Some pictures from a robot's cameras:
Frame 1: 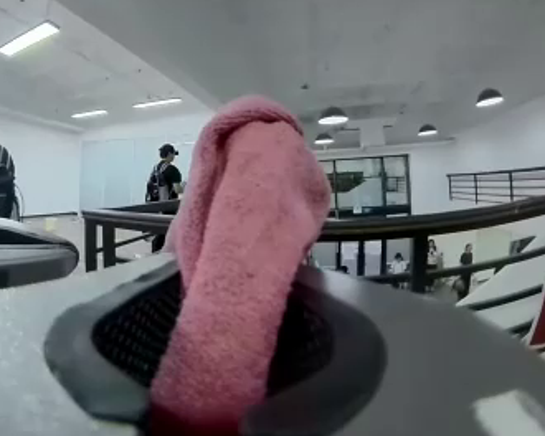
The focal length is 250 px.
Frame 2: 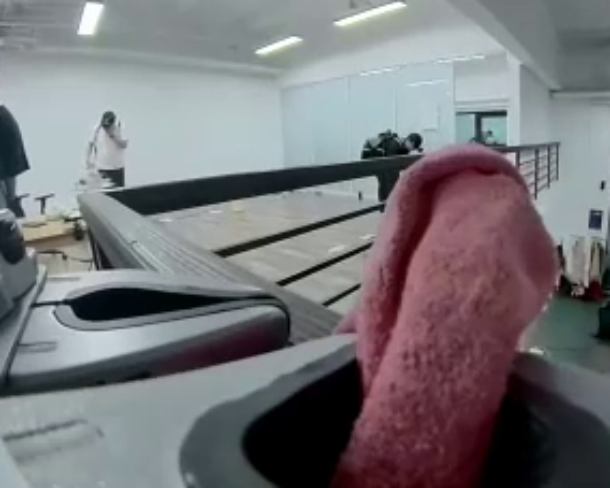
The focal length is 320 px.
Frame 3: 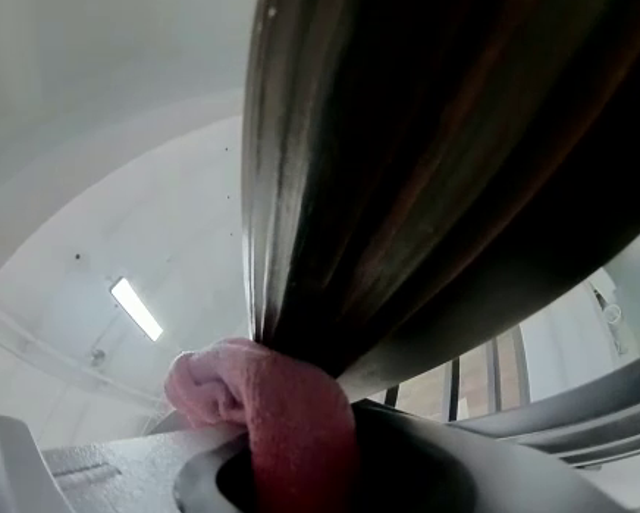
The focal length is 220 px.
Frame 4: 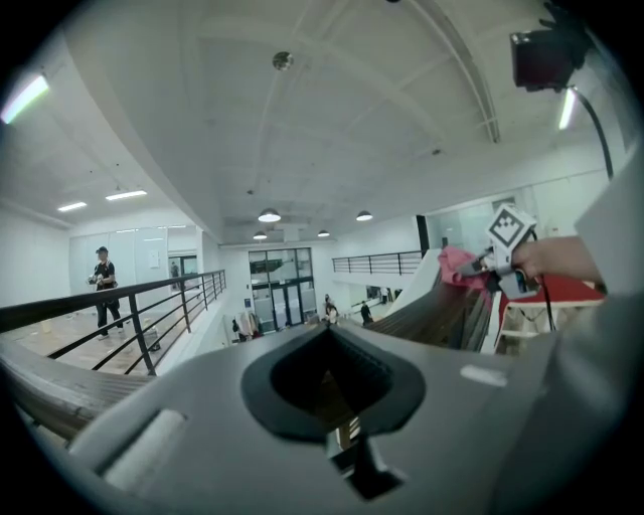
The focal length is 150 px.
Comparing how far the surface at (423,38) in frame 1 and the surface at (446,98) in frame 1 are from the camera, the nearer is the surface at (423,38) in frame 1.
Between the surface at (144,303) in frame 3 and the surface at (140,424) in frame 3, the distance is 2.54 meters.
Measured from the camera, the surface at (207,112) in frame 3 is 1.22 meters away.
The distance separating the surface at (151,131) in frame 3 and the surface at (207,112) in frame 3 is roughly 0.41 meters.
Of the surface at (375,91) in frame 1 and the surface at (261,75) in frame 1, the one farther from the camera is the surface at (375,91) in frame 1.
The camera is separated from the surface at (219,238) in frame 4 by 4.84 meters.
